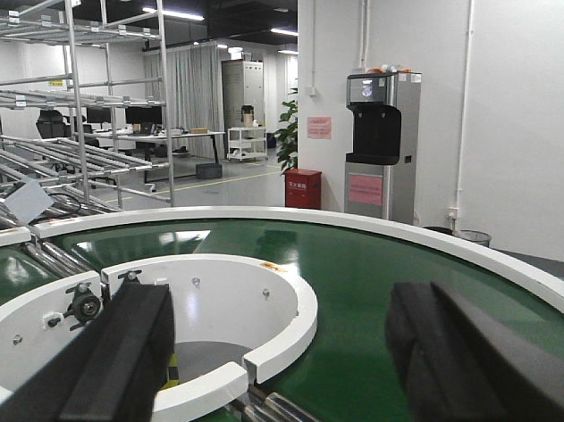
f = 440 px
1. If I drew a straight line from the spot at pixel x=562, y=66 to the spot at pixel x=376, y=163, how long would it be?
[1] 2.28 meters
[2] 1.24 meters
2
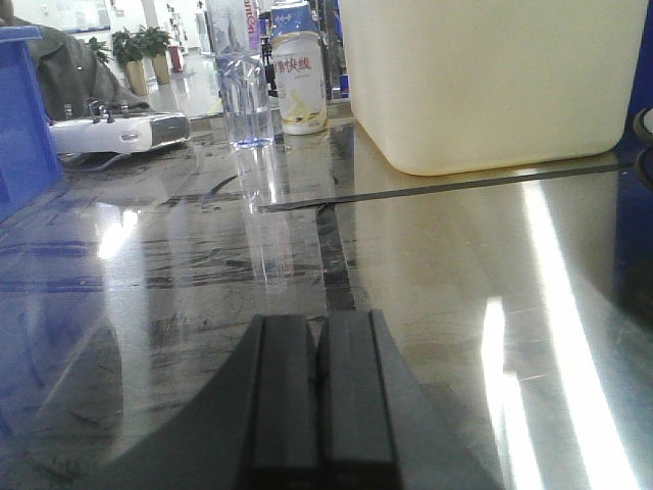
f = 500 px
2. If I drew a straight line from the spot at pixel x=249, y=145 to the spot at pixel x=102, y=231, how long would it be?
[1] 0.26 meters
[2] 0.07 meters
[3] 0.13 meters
1
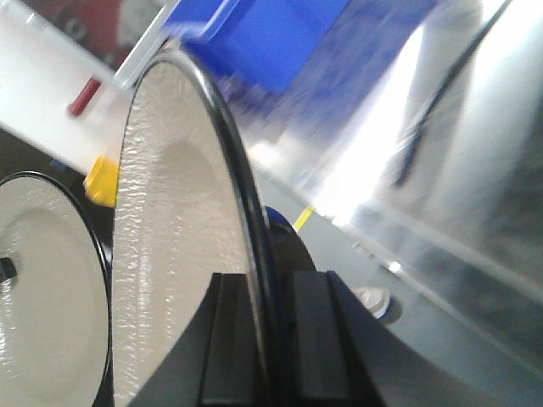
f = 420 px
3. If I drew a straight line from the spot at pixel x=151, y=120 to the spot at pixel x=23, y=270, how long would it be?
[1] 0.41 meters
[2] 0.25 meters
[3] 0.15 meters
2
